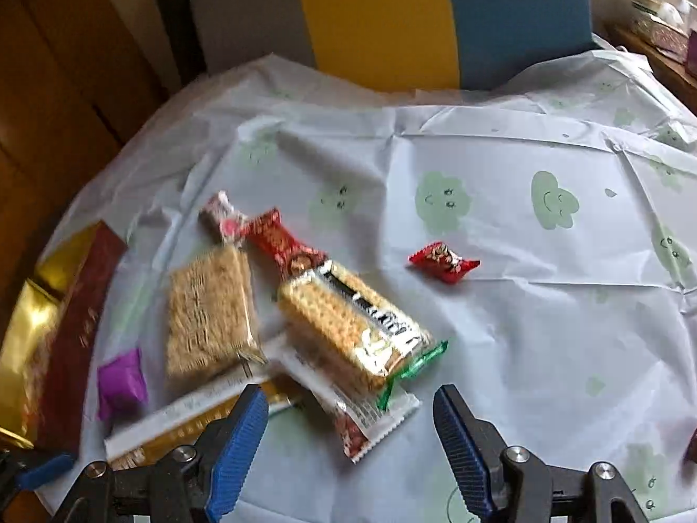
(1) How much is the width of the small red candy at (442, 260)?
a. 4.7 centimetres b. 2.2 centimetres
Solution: b.
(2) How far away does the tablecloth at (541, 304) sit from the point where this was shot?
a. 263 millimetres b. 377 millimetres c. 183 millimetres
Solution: c.
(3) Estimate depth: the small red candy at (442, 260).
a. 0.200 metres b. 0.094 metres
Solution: a.
